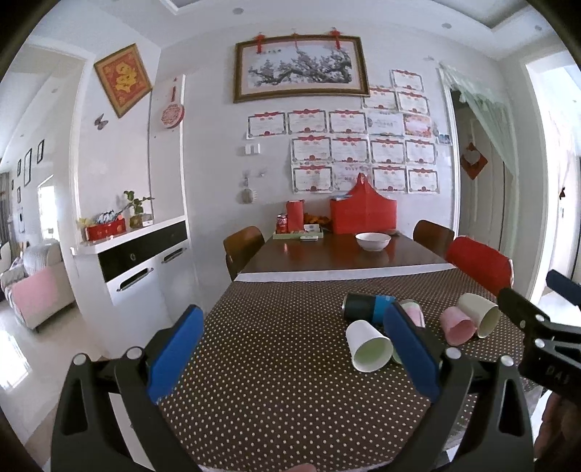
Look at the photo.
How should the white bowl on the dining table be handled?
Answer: It should be grasped gently by its rim and kept level while it is lifted.
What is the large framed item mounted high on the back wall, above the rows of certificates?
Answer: A framed painting
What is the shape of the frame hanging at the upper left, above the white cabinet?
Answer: A tilted square (diamond)
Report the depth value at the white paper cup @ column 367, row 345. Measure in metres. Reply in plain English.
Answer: Somewhere near 0.34 meters.
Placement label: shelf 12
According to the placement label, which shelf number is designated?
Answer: The designated shelf number is 12.
